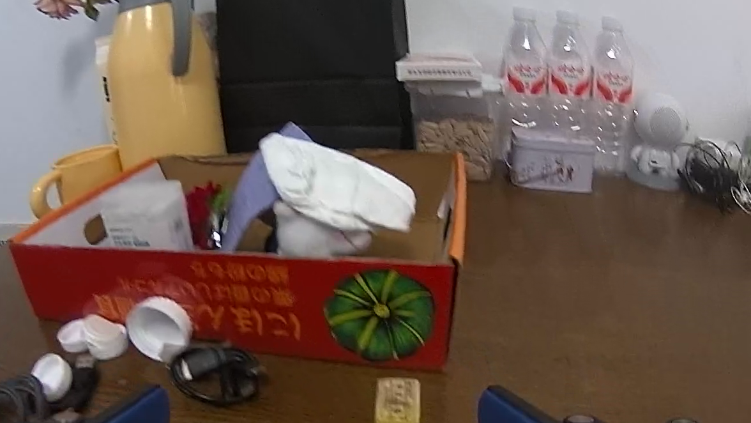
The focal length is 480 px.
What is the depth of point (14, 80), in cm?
86.3
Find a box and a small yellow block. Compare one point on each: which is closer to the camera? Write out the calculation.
Box: pixel (382, 307), depth ≈ 24.8 cm
Small yellow block: pixel (396, 411), depth ≈ 22.5 cm
Comparison: 22.5 < 24.8
Closer to the camera: small yellow block
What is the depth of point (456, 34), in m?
0.59
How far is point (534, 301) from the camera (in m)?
0.32
